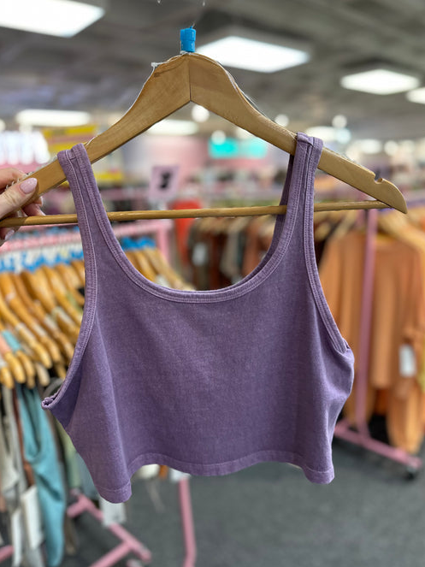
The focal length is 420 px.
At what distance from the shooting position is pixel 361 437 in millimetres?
2725

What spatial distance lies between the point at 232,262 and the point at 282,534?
176 cm

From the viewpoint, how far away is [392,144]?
45.4 ft

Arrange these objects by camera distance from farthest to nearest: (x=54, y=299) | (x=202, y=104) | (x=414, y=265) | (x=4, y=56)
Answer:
(x=4, y=56)
(x=414, y=265)
(x=54, y=299)
(x=202, y=104)

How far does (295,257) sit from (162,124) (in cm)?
1053

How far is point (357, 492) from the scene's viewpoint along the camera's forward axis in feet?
8.02

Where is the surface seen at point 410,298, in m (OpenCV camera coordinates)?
(1.01, 0.08, 2.16)

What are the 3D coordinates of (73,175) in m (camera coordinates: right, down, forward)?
(-0.24, -0.18, 0.72)

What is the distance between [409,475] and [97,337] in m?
2.46

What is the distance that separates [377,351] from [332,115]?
1101 centimetres

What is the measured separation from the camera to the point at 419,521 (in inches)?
87.5

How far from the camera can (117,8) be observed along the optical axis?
433cm

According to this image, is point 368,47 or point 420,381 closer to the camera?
point 420,381

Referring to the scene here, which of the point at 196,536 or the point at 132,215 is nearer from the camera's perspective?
the point at 132,215

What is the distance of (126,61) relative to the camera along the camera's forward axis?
6313 mm

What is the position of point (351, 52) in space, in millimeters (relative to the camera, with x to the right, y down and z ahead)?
(2020, -3346, 6083)

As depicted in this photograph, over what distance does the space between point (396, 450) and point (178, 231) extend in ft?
10.7

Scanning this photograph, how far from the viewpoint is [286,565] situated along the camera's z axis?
1995 millimetres

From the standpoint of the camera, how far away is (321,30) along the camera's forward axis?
5029 millimetres

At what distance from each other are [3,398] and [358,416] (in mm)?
2103

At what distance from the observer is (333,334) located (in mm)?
769

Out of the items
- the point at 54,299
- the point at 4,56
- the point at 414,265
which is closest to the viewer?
the point at 54,299
